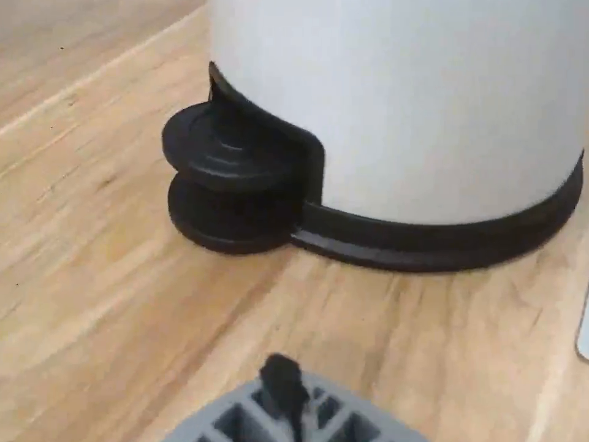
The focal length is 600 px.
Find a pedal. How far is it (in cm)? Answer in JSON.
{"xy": [239, 167], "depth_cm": 20.8}
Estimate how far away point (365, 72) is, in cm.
18.3
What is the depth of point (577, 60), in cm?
18.5
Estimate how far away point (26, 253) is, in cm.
22.5
